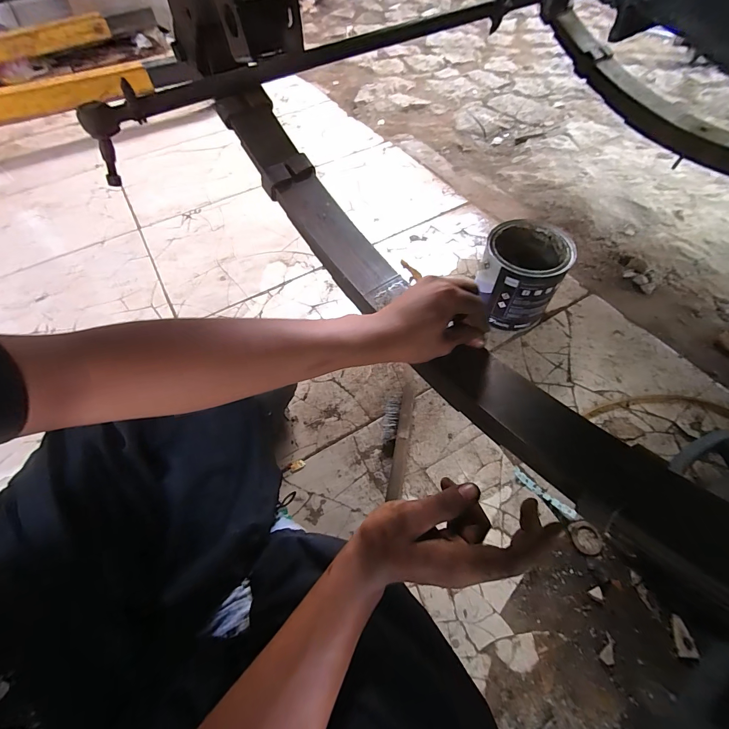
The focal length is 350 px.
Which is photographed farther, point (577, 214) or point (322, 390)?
point (577, 214)

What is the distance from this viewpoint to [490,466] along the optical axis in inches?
22.32

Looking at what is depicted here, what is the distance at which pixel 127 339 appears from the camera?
28.7 cm

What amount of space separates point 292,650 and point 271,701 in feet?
0.10

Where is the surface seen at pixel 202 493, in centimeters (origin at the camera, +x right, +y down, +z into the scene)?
(-19.1, 15.2, 41.3)

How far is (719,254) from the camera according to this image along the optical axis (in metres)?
0.74

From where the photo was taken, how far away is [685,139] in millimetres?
623

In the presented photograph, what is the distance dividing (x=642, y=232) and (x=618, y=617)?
0.77 m

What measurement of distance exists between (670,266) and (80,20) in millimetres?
1969

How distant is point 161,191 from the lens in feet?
3.21

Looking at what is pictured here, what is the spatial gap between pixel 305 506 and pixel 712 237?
1022 mm

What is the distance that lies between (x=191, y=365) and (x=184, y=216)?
0.80 meters

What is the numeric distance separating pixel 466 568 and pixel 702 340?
2.204ft

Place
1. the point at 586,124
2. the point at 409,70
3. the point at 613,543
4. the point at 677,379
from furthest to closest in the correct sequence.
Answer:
the point at 409,70, the point at 586,124, the point at 677,379, the point at 613,543

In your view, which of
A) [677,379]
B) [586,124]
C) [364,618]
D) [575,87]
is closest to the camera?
[364,618]

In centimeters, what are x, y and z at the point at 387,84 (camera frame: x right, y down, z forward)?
(7.9, -96.8, 121.6)

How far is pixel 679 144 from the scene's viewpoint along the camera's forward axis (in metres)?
0.63

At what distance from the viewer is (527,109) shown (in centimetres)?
112.6

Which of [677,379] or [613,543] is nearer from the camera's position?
[613,543]

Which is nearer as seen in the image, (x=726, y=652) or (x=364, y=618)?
(x=364, y=618)

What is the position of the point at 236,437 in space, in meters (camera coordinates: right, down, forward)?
(-0.160, 0.091, 0.440)

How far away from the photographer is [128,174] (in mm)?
1015

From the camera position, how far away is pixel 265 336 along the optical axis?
32.0 cm
